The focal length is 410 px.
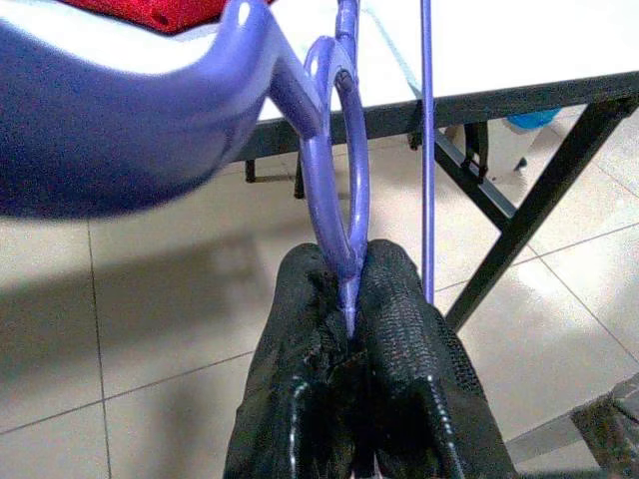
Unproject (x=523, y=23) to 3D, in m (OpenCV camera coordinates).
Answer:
(0.114, -0.118, 0.223)

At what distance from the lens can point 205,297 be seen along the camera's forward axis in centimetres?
87.5

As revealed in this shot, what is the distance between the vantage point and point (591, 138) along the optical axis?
1.277 ft

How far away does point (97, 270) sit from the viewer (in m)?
0.876

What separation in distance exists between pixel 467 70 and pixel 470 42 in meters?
0.031

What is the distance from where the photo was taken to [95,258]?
0.892m

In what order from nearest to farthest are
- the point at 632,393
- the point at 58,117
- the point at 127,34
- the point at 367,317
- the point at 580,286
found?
the point at 58,117, the point at 367,317, the point at 127,34, the point at 632,393, the point at 580,286

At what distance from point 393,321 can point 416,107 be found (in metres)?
0.119

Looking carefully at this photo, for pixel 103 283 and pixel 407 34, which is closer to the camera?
pixel 407 34

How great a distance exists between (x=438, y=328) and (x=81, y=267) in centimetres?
97.6

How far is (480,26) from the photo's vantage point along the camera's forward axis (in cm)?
21.0

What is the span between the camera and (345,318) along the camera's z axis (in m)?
0.069

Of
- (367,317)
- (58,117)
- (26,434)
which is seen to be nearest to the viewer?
(58,117)

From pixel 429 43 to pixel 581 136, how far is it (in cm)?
31.7

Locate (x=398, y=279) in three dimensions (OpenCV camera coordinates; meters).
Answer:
(0.014, 0.008, 0.072)

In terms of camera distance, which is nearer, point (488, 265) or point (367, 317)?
point (367, 317)

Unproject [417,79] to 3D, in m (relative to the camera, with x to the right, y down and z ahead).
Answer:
(0.040, -0.064, 0.165)

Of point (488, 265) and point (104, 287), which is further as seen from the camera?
point (104, 287)

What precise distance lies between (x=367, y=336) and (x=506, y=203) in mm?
500

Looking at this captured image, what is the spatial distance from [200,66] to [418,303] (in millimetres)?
48

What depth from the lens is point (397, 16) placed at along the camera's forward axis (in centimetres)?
19.7

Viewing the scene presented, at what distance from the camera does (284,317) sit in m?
0.068

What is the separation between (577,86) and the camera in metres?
0.187
